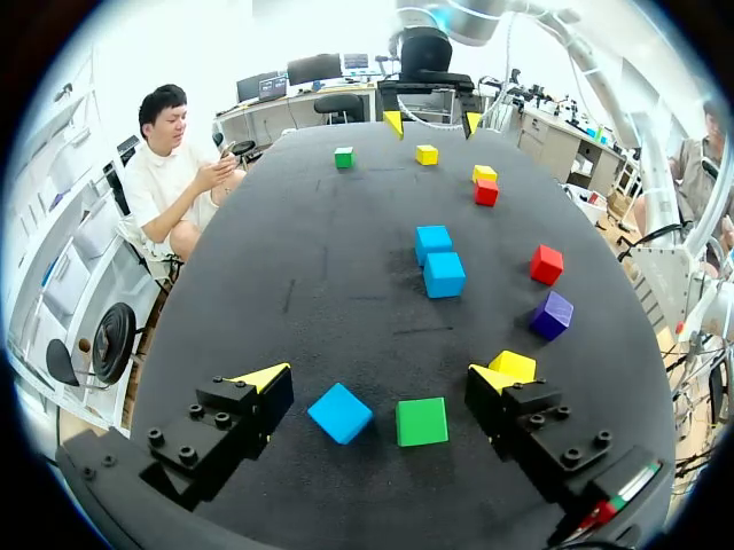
Input: ok so the point at <443, 465> and the point at <327, 300>, which one is further away from the camera in this shot
Output: the point at <327, 300>
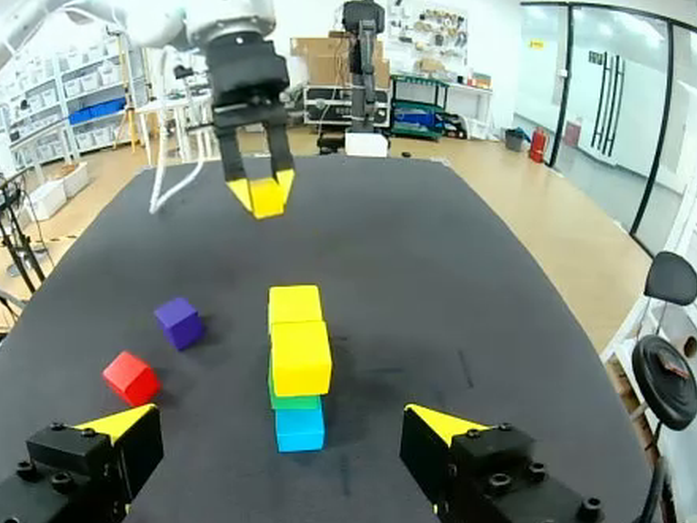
Input: ok so the point at <165, 423> and the point at <458, 91>, which one is further away from the camera in this shot
Output: the point at <458, 91>
